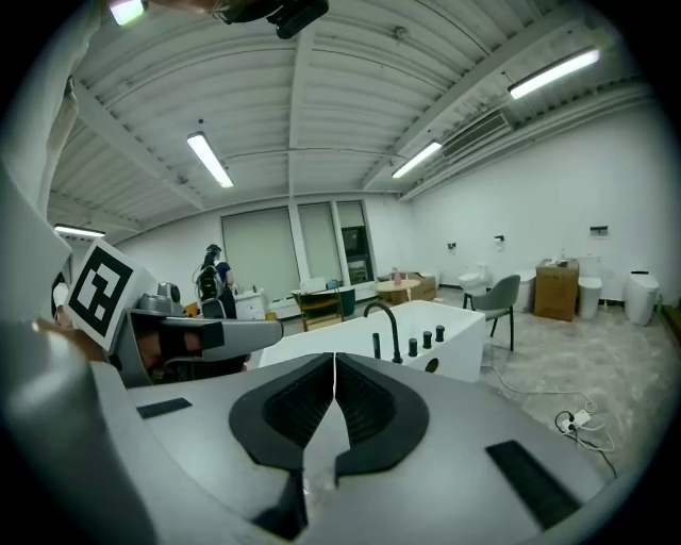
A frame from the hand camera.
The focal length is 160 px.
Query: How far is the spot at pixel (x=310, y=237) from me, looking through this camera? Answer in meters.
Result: 3.521m.
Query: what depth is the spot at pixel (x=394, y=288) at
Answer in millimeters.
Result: 1564mm.
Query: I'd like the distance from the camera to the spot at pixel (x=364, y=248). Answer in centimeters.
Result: 392.7cm.
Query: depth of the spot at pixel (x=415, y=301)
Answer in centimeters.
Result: 150.4cm.
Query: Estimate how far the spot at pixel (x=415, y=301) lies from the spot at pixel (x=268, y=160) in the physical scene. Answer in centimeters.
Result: 283.2cm.
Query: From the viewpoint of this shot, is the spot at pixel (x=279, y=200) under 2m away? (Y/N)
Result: N.
